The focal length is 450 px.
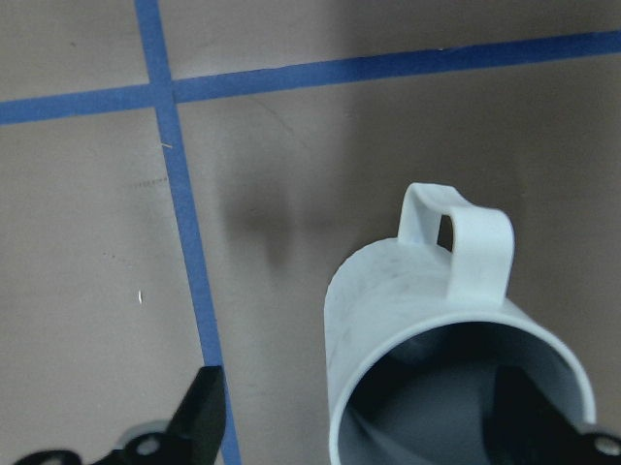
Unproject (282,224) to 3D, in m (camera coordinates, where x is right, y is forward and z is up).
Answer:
(-0.017, 0.219, 0.004)

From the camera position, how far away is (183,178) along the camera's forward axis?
212 mm

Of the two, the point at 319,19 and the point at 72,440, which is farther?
the point at 72,440

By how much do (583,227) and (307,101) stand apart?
148 mm

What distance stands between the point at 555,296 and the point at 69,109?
0.251 meters

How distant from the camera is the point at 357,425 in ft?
0.601

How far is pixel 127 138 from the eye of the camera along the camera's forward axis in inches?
8.08

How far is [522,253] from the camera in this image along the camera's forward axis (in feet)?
0.743

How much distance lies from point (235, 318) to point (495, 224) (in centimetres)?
14.5

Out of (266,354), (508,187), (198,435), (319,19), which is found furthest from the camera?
(266,354)

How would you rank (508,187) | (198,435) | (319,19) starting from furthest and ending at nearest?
(508,187) > (319,19) > (198,435)

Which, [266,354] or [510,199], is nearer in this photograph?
[510,199]

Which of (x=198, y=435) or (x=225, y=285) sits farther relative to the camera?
(x=225, y=285)

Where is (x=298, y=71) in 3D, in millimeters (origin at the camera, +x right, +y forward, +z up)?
(-9, 199, 70)

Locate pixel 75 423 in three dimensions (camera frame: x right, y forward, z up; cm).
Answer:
(-13.5, 25.1, -10.7)

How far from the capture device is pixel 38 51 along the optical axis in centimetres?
19.4

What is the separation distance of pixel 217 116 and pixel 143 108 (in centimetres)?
3.3

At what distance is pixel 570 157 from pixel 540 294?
70mm

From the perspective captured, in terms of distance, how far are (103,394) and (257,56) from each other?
194 millimetres

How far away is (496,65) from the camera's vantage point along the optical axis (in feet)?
0.655

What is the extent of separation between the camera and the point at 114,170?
0.688ft

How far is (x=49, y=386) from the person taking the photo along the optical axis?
9.57 inches

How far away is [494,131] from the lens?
0.683 ft
